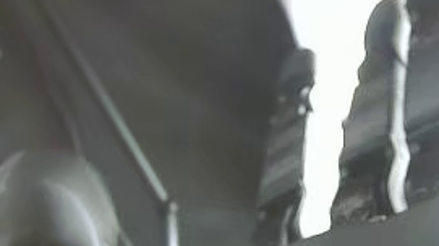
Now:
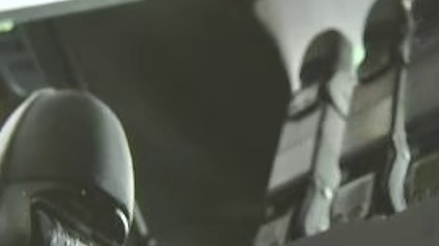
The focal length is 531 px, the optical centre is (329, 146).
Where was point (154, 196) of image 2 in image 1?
[167, 156]
